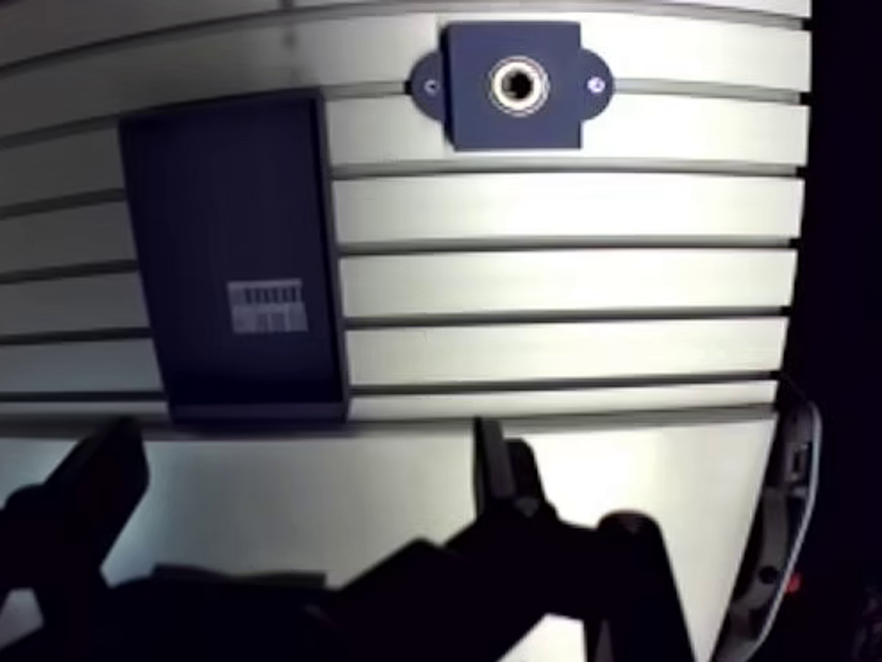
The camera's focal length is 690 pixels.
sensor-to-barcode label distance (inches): 17.1
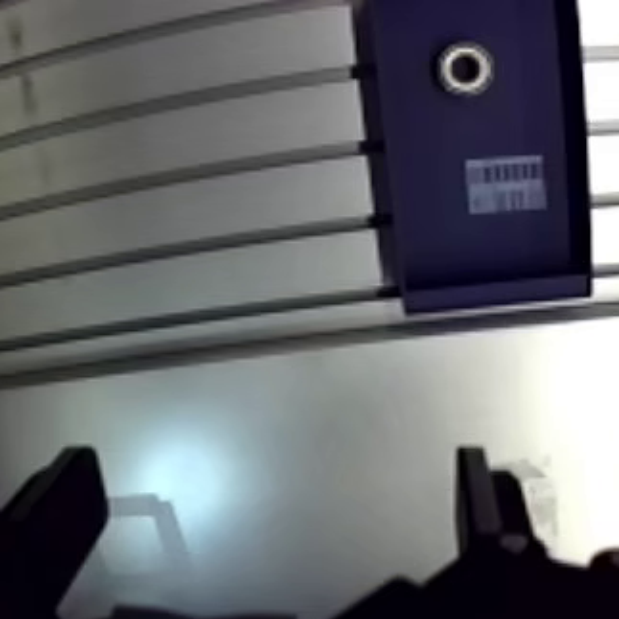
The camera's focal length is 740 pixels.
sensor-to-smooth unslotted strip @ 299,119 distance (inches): 17.6
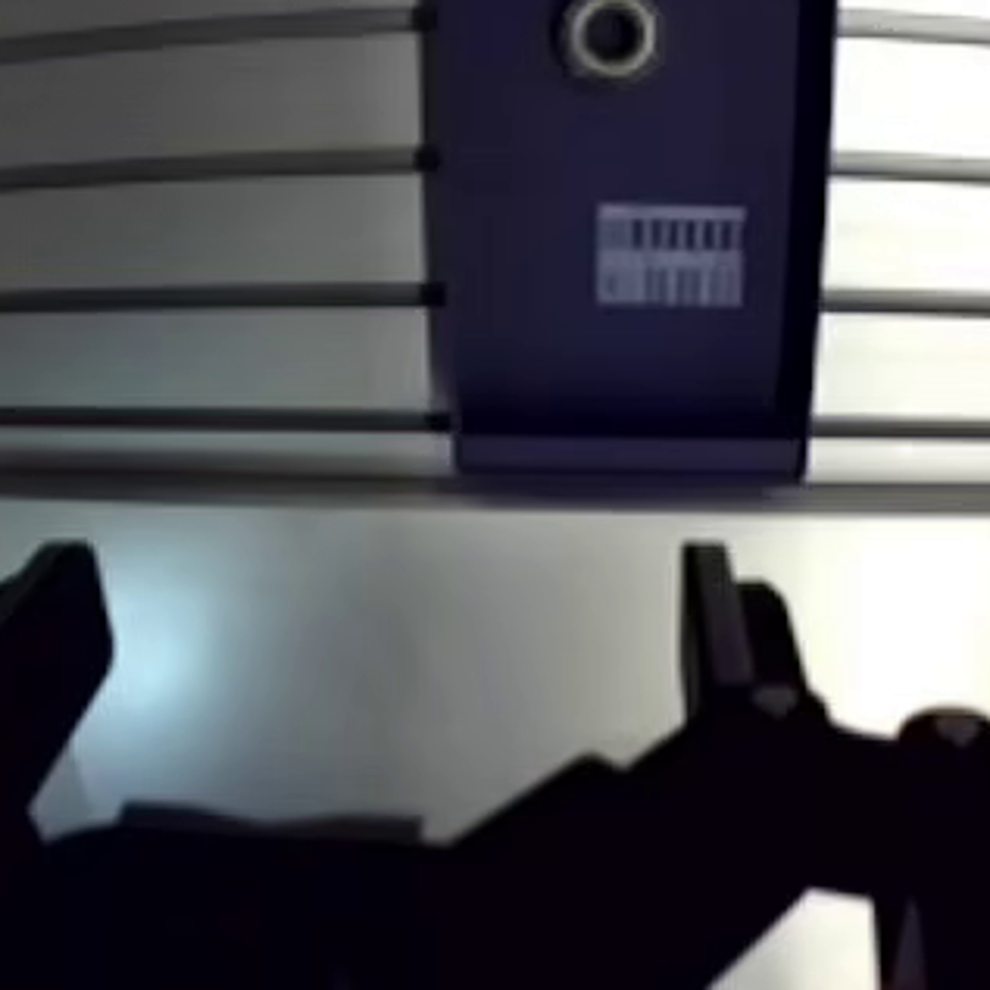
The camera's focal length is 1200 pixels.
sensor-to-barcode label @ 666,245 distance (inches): 16.2
